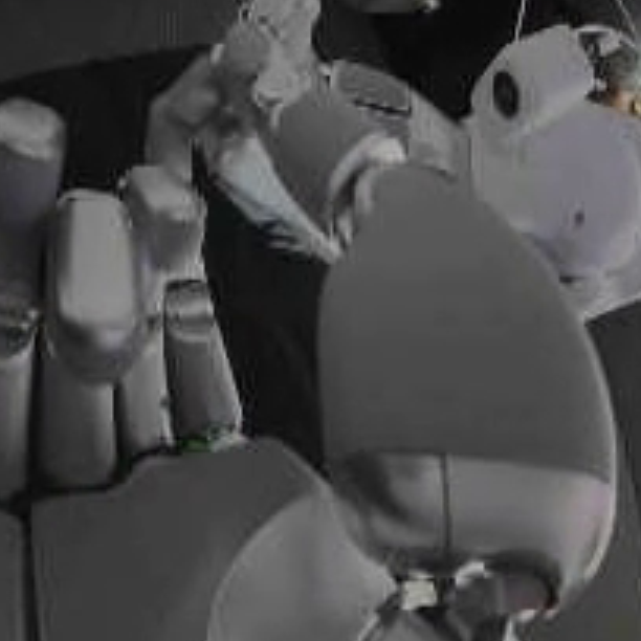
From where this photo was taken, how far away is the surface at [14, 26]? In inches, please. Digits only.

8.4

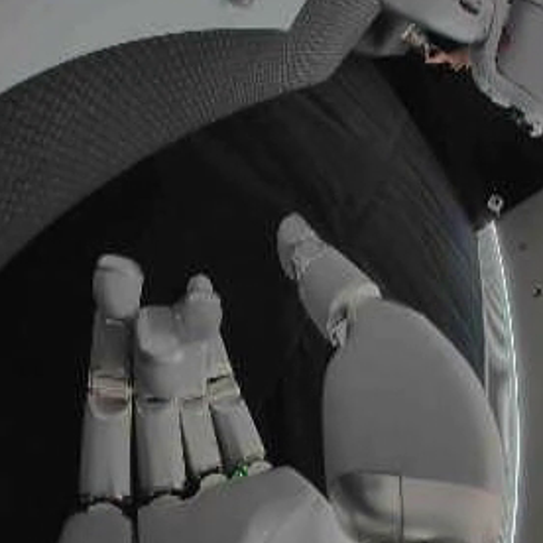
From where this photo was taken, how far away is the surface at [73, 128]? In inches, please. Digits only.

6.9

